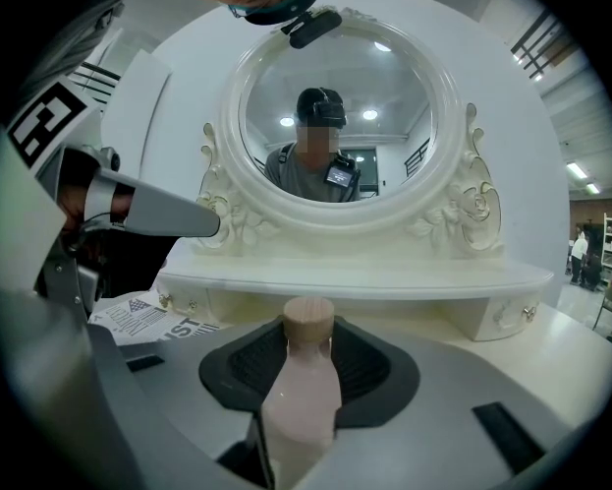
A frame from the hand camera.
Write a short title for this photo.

Gripper at a White Vanity

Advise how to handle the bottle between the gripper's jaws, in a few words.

Grip gently and keep upright.

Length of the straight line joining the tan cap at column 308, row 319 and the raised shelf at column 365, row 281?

Approximately 8.8cm

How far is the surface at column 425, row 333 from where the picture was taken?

Approximately 16.4cm

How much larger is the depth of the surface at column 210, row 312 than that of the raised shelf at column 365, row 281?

Approximately 3.8cm

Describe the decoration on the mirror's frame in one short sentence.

The frame has carved floral and scroll shapes along its sides.

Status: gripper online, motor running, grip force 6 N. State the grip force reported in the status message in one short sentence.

The reported grip force is 6 N.

